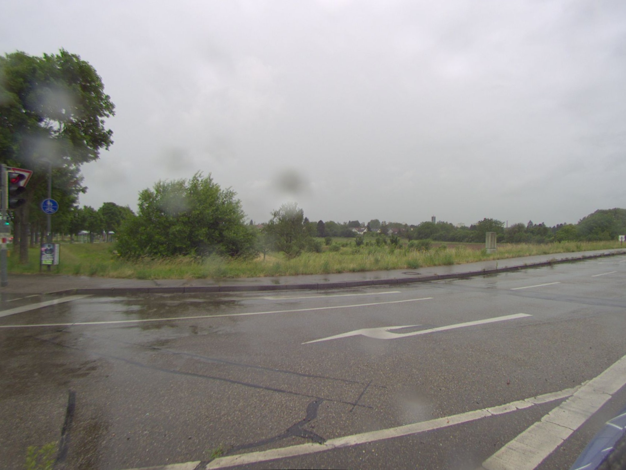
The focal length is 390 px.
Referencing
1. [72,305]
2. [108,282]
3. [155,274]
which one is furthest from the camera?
[155,274]

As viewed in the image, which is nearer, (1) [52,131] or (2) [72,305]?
(2) [72,305]

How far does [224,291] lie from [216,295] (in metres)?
0.59

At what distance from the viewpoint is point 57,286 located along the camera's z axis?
38.3ft

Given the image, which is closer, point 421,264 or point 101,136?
point 421,264

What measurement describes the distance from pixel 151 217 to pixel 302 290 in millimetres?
14558

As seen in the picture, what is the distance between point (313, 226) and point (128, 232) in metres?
29.3

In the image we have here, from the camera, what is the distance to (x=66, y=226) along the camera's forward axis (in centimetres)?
7863

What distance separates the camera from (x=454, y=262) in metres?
18.1

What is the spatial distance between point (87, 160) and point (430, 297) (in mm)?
16514

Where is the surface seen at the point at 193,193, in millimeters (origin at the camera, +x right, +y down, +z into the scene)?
(-7373, -2455, 23849)

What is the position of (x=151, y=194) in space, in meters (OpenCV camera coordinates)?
(-9.22, -2.24, 21.99)

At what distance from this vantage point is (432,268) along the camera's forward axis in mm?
15984

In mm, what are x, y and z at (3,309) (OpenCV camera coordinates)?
(-6566, 1524, 8147)

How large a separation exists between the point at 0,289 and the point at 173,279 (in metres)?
4.84

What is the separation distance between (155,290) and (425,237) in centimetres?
6565

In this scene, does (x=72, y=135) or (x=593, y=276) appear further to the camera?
(x=72, y=135)

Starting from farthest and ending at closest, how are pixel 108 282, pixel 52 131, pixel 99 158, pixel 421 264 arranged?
1. pixel 99 158
2. pixel 52 131
3. pixel 421 264
4. pixel 108 282

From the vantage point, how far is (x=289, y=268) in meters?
14.6

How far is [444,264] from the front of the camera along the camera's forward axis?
17.4 metres

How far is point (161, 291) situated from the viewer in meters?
11.1

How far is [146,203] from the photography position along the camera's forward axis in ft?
73.1

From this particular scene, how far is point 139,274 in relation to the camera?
44.3 ft
